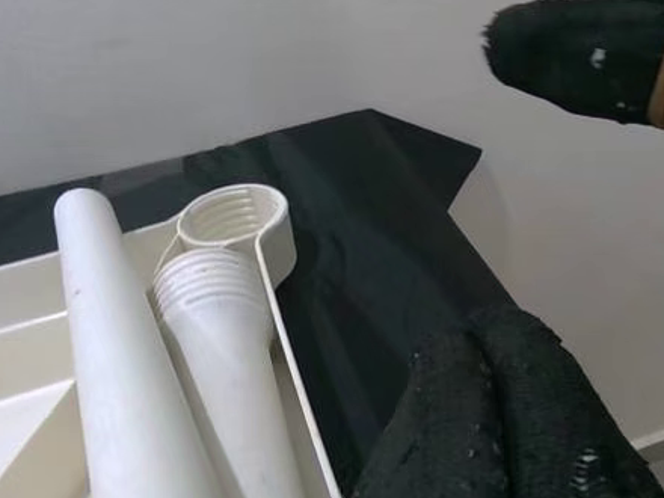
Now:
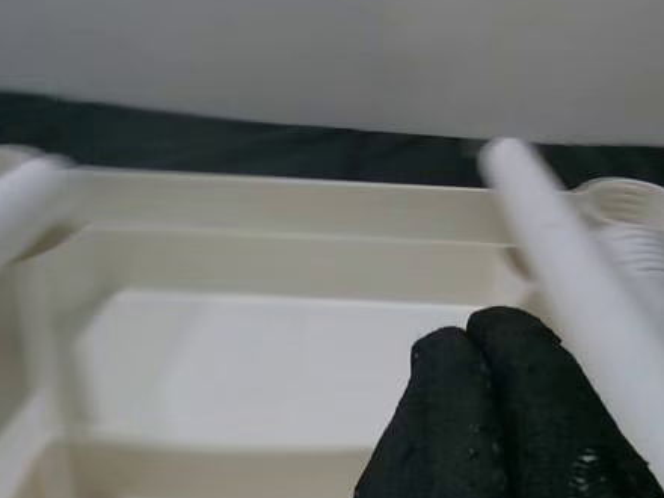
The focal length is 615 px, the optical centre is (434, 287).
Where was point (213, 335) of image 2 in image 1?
out of view
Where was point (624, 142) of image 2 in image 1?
[263, 129]
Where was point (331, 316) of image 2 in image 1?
out of view
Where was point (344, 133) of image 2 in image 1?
out of view
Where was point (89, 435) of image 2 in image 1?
out of view
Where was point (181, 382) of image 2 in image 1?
out of view
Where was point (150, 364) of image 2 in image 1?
out of view
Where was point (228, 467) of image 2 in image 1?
out of view
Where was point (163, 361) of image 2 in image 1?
out of view
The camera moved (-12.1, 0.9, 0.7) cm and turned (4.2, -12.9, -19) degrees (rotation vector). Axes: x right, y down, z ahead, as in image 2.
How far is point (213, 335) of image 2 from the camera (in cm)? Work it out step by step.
Match in image 1: out of view, so can't triangulate
Estimated depth ≈ 27.0 cm
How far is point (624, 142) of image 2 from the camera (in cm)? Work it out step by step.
Match in image 1: (263, 129)
Lens distortion: small
With the camera's turn undone = (263, 129) rotated by (-4.2, 12.9, 19) degrees = (455, 157)
Parallax in x = 455 - 624 = -169 px
Pixels from centre = 455 - 434 = 21 px
Depth = (focal length * move right - pixels from centre * move ahead) / parallax = (615 * (-12.1) - 21 * 0.7) / (-169) = (-7441.5 - 14.7) / (-169) = -7456.2 / (-169) = 44.1 cm
